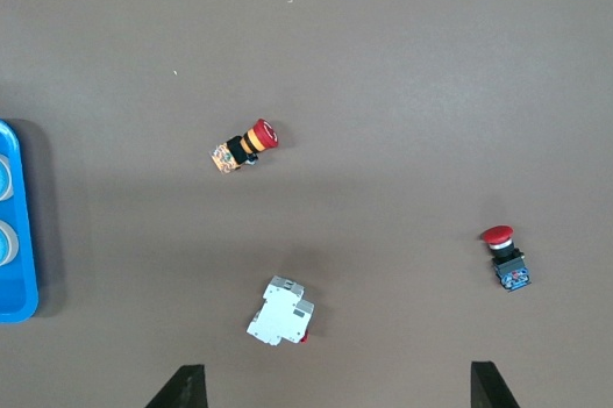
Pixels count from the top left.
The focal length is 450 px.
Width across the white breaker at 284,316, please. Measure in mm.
approx. 61 millimetres

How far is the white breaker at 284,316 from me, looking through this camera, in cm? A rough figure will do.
approx. 57 centimetres

